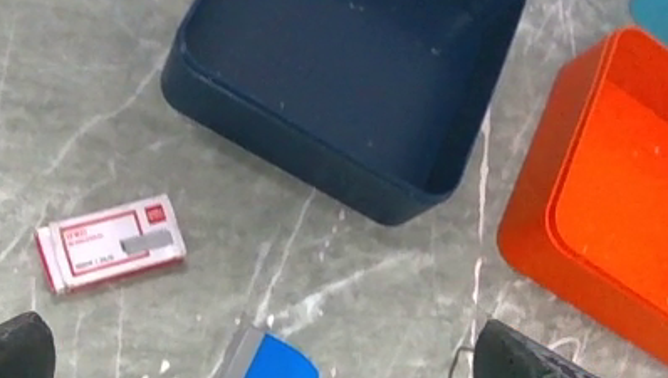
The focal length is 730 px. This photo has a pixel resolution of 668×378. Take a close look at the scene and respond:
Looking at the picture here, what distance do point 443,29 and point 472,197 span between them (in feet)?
0.404

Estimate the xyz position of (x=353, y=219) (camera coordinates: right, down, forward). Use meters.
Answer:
(0.012, 0.020, 0.464)

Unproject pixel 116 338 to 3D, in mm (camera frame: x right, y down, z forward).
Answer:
(-120, 82, 388)

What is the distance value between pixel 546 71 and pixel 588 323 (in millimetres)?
189

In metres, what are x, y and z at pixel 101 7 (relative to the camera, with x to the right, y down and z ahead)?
(-0.142, -0.110, 0.441)

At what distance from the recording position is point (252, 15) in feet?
1.566

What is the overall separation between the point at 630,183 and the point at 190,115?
1.095 ft

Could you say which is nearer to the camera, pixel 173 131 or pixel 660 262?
pixel 173 131

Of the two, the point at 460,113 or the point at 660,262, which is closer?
the point at 460,113

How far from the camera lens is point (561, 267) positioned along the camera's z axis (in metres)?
0.469

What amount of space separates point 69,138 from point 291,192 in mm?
136

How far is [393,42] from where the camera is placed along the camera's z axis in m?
0.513

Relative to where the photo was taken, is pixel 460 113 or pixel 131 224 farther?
pixel 460 113

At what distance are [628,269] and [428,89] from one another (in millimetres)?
196

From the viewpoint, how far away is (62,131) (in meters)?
0.410

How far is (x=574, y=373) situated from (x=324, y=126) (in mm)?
373

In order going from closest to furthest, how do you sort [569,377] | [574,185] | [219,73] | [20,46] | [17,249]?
[569,377], [17,249], [20,46], [219,73], [574,185]

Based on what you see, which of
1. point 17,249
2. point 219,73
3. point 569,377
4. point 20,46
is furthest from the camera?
point 219,73

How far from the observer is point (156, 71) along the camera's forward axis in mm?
443

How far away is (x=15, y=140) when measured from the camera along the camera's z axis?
1.308ft

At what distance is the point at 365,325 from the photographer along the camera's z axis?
1.462 feet

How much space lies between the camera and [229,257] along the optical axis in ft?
1.395

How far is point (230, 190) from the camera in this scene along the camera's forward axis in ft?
1.438
